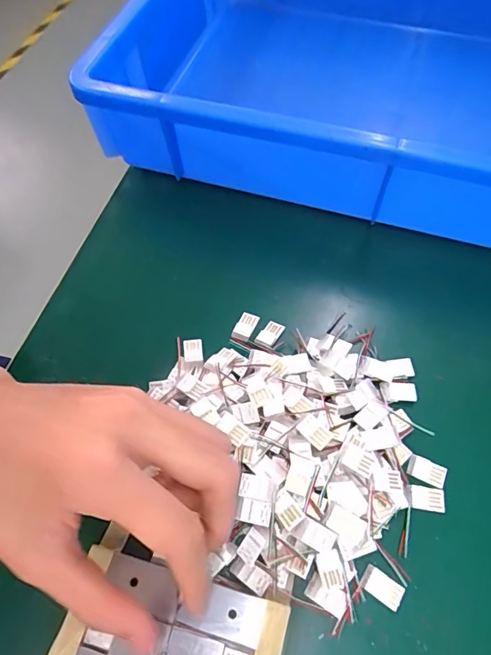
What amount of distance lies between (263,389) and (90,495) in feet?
0.378

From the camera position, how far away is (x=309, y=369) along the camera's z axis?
271 mm

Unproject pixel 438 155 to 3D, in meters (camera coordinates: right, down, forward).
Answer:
(0.108, -0.096, 0.253)

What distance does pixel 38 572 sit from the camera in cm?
17.6

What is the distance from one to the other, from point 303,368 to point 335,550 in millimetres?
98

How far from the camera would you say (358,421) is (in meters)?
0.257

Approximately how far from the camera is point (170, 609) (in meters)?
0.213

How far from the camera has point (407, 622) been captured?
217 millimetres

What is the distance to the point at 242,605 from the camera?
0.702ft

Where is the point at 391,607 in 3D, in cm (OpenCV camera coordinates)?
(7.1, 13.6, 22.0)

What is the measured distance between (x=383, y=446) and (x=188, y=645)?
136 millimetres

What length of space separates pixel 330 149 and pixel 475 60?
28.7 centimetres

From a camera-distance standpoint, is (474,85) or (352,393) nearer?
(352,393)

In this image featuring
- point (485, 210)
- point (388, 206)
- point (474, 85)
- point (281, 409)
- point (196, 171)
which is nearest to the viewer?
point (281, 409)

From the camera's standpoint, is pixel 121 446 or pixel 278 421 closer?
pixel 121 446

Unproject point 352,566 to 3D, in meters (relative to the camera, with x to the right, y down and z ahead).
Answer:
(0.053, 0.118, 0.225)

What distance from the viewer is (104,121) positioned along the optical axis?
12.28 inches

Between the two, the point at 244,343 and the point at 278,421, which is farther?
the point at 244,343

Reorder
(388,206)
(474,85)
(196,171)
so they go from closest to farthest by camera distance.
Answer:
(388,206) < (196,171) < (474,85)

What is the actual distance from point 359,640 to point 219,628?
2.61 inches

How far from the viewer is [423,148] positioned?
0.847 ft

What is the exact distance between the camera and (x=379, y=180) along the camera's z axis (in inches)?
11.11

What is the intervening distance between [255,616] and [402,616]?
71 millimetres
